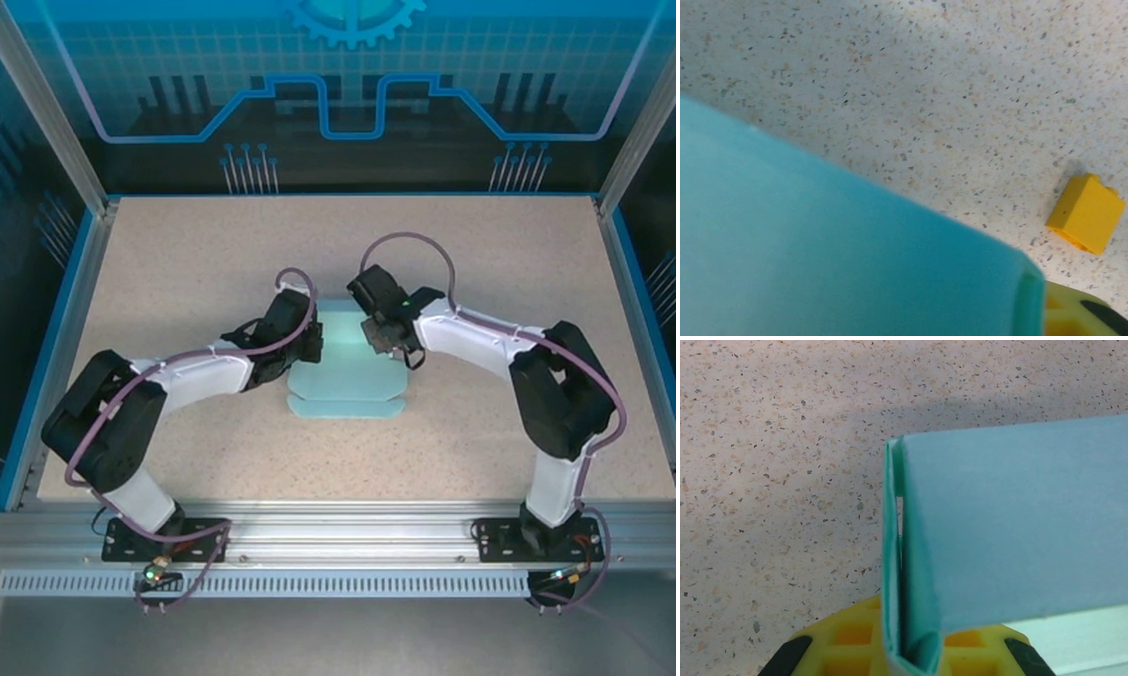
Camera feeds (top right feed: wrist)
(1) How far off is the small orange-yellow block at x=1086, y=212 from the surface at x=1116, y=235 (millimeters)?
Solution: ~46 millimeters.
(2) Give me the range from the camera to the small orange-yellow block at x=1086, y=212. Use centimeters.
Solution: ~16.3 centimeters.
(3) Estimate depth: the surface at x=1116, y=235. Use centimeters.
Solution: ~18.5 centimeters.
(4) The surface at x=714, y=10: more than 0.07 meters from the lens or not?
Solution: Yes.
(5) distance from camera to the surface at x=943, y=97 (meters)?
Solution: ~0.165 meters.
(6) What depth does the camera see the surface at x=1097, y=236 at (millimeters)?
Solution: ~164 millimeters.
